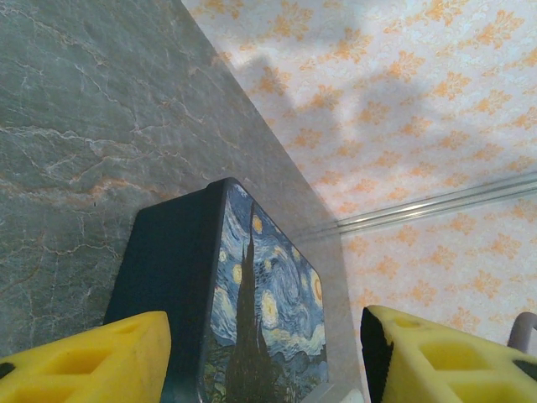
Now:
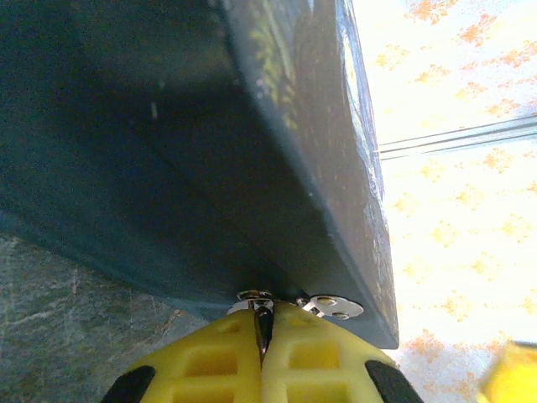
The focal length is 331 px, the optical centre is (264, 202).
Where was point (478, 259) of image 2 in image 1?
[456, 314]
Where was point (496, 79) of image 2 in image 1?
[441, 159]
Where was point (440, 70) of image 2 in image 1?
[393, 155]
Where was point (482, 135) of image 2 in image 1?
[446, 202]
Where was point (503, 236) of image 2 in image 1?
[475, 292]
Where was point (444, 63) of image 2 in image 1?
[394, 150]
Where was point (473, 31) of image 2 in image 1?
[409, 127]
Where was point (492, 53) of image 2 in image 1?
[430, 141]
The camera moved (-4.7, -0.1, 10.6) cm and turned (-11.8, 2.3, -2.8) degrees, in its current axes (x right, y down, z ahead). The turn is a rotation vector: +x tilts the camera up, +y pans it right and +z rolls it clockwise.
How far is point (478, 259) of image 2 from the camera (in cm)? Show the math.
In image 1: (456, 314)
Lens distortion: small
With the camera's turn undone = (456, 314) rotated by (11.8, -2.3, 2.8) degrees = (426, 249)
Shift in x = 426 - 478 = -52 px
Pixels from centre = 426 - 264 = 162 px
Depth = (focal length * move right - pixels from centre * move ahead) / shift = (331 * (-4.7) - 162 * 10.6) / (-52) = (-1555.7 - 1717.2) / (-52) = -3272.9 / (-52) = 62.9 cm
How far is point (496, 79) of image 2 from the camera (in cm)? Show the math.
In image 1: (441, 159)
Lens distortion: small
With the camera's turn undone = (441, 159) rotated by (11.8, -2.3, 2.8) degrees = (436, 97)
Shift in x = 436 - 496 = -60 px
Pixels from centre = 436 - 264 = 172 px
Depth = (focal length * move right - pixels from centre * move ahead) / shift = (331 * (-4.7) - 172 * 10.6) / (-60) = (-1555.7 - 1823.2) / (-60) = -3378.9 / (-60) = 56.3 cm
